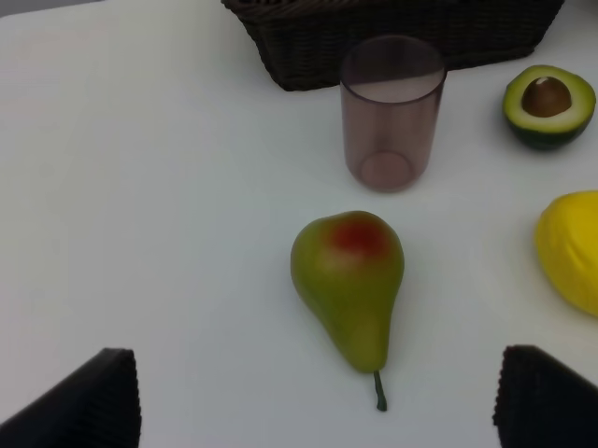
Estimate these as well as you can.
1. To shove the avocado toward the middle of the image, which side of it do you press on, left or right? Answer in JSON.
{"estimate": "right"}
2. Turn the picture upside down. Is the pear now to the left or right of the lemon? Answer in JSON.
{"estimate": "right"}
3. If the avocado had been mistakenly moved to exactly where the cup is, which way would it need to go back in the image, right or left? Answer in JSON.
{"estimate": "right"}
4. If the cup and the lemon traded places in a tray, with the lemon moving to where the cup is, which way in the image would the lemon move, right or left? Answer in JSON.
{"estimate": "left"}
